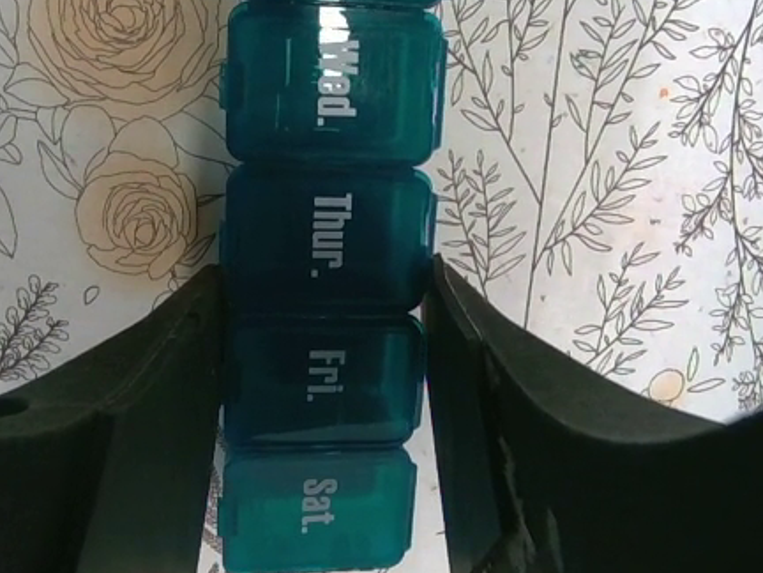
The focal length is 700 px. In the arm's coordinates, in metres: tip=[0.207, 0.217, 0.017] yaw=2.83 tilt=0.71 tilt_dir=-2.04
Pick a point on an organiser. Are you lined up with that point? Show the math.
Organiser: at (315, 381)
Going straight down, the gripper lands at: (326, 279)
Error right in the image ≈ -0.005 m
Error up in the image ≈ -0.014 m
Image right, in the arm's axes = (cos(yaw), sin(yaw)) = (cos(2.83), sin(2.83)) = (-0.952, 0.307)
Image up, in the arm's axes = (-sin(yaw), cos(yaw)) = (-0.307, -0.952)
Move = error right × image right + error up × image up = -0.005 × (-0.952, 0.307) + (-0.014) × (-0.307, -0.952) = (0.009, 0.012) m
Target = tip + move = (0.207, 0.217) + (0.009, 0.012) = (0.216, 0.229) m
Distance to move = √(0.009² + 0.012²) = 0.015 m
Lined up (within 0.02 m)? 0.015 < 0.02, so yes
